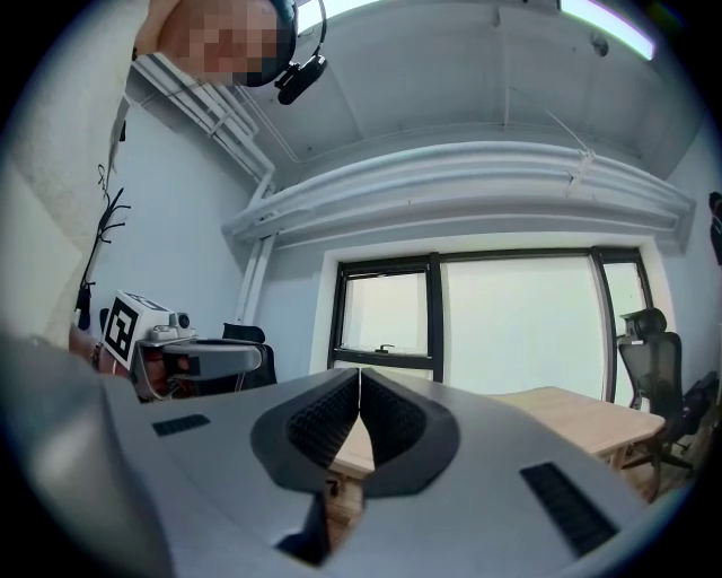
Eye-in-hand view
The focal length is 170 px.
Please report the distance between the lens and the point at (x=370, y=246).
4.5 ft

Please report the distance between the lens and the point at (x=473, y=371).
3.6 ft

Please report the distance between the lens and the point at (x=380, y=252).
4.8 ft

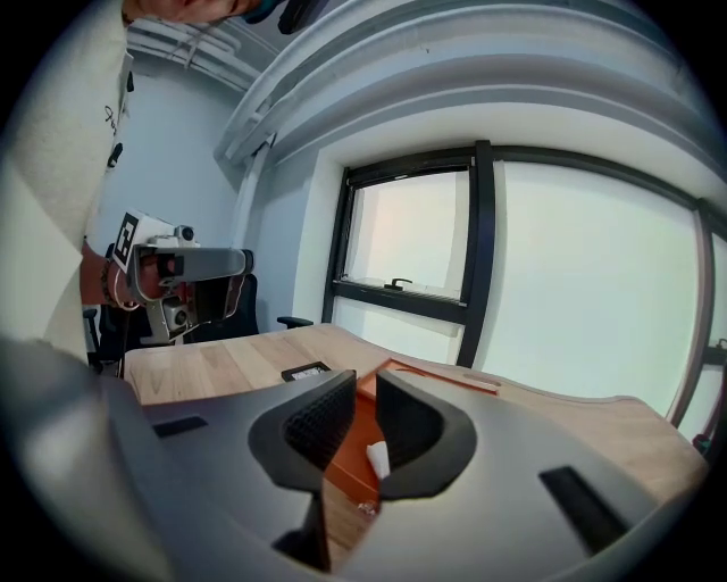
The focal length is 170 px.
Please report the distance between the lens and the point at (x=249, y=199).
3.7 ft

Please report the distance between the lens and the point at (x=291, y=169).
3.7 ft

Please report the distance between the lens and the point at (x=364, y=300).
3.5 ft

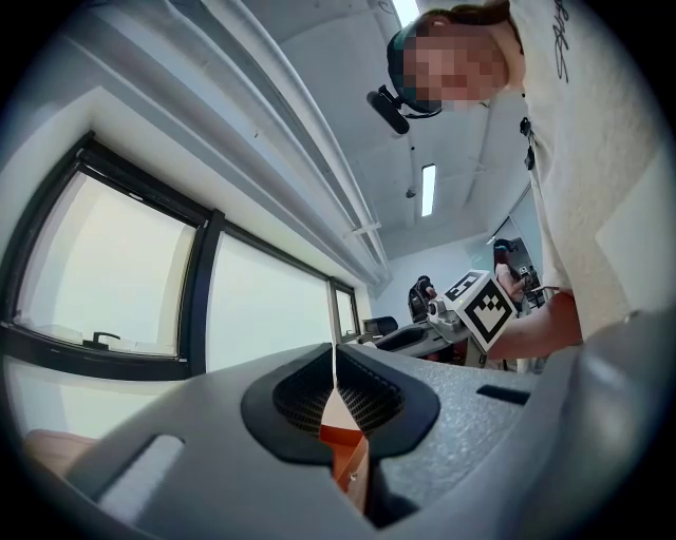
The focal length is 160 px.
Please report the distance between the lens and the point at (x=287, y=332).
4.2 ft

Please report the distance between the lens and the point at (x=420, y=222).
12.9 ft

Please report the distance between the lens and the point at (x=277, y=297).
4.3 ft

